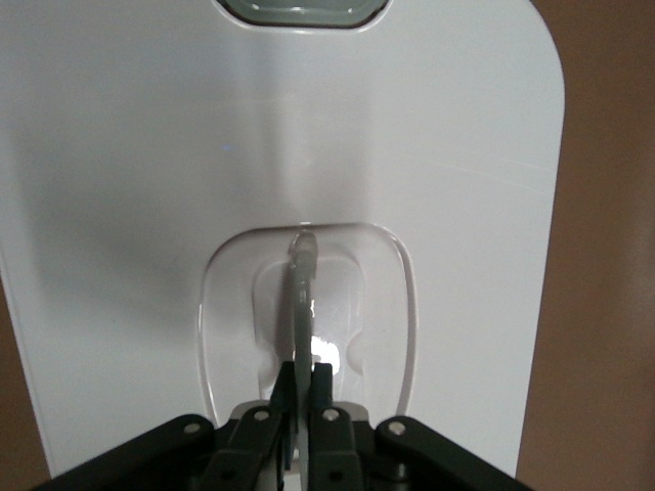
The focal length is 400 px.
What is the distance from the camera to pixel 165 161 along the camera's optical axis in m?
0.145

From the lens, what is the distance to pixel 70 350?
0.518ft

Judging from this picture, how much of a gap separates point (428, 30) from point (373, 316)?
11.8 centimetres

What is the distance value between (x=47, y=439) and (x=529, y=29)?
26.1 centimetres

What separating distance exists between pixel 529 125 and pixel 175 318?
0.171 metres

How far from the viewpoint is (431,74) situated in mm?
154

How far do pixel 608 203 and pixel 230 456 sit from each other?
1.341 feet

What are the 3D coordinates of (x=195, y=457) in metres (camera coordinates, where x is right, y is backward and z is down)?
(-0.037, -0.107, 0.057)

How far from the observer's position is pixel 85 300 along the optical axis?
0.154 metres

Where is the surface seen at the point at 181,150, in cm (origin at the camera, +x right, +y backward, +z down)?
(-5.5, -14.5, -3.6)

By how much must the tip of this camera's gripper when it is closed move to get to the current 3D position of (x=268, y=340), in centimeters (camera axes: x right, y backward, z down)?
(-1.6, -0.6, -2.3)

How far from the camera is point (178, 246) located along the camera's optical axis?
155 millimetres

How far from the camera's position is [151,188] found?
0.481 ft

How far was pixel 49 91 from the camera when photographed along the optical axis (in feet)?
0.428

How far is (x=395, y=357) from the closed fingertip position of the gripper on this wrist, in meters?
0.049

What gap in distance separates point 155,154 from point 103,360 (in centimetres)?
8.7

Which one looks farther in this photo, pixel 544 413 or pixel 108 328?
pixel 544 413

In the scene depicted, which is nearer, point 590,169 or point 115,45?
point 115,45

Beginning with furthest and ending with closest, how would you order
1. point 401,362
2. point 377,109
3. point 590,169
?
point 590,169 > point 401,362 > point 377,109

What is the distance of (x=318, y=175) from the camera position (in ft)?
0.516

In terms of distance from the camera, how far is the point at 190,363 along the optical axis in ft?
0.554

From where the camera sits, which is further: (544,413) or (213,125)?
(544,413)

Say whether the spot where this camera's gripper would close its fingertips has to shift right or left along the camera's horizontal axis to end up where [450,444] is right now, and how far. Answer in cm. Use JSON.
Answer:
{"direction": "right", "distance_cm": 4.2}

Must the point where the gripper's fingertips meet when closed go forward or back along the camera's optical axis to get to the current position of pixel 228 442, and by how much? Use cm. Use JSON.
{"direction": "back", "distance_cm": 5.9}

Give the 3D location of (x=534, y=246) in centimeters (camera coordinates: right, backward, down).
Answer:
(9.7, -18.9, -0.2)

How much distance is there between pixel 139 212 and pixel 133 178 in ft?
0.041

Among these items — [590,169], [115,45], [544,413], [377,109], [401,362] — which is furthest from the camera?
[544,413]
